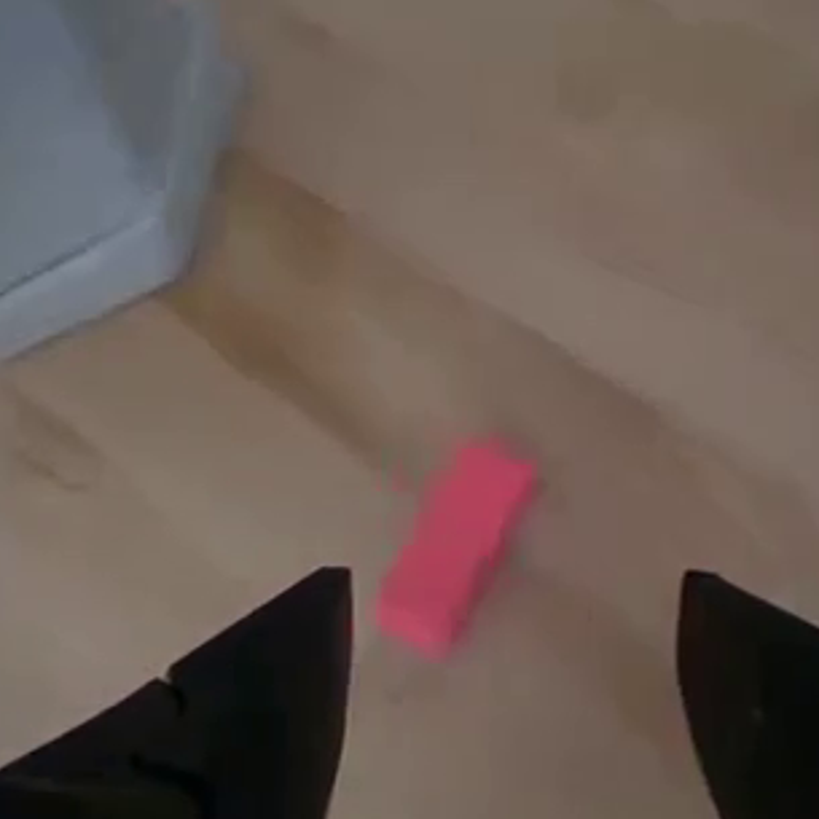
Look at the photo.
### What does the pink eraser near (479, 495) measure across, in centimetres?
My estimate is 2.0 cm.

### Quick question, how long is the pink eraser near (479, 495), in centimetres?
About 5.1 cm.

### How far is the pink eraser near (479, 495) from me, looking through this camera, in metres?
0.206 m from the camera.

